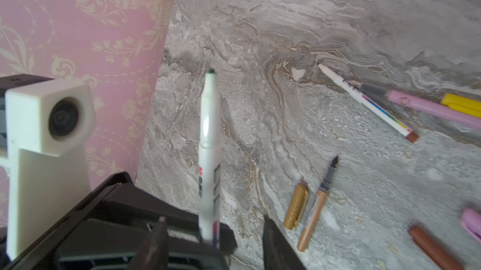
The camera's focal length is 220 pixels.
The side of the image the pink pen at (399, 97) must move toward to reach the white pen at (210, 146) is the left.
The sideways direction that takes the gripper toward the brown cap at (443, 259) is right.
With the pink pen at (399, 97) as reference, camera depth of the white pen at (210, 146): closer.
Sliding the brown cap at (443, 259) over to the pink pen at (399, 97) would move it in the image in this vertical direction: up.
